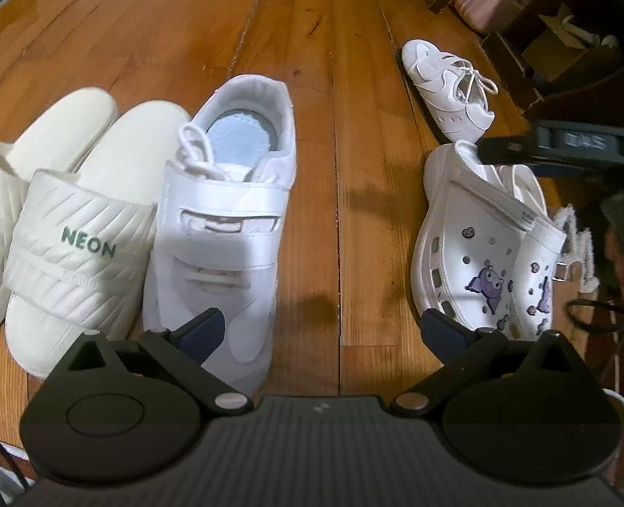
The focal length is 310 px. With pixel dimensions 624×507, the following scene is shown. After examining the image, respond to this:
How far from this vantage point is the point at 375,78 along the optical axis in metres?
0.45

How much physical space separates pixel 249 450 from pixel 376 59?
0.59 metres

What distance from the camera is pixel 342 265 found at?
0.31 meters

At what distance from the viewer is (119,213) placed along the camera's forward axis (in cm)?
18.3

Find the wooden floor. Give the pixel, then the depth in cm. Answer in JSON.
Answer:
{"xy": [317, 109], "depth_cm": 37.3}

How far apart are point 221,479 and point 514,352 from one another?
85 mm

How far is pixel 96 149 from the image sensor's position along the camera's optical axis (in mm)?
227

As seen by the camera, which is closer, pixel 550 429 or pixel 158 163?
pixel 550 429

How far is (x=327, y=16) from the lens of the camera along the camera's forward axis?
19.20 inches

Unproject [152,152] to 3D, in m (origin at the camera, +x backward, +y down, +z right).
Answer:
(-0.247, -0.091, -0.147)

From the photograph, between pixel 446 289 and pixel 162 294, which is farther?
pixel 446 289

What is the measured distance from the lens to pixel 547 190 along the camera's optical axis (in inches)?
22.02

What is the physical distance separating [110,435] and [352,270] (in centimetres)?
27.8

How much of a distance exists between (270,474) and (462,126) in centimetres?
45.9

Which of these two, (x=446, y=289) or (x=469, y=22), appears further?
(x=469, y=22)

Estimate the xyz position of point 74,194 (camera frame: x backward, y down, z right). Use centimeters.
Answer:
(-16.2, -3.8, -16.3)

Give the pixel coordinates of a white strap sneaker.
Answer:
(227, 216)

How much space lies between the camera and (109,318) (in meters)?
0.18

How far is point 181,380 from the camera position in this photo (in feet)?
0.22
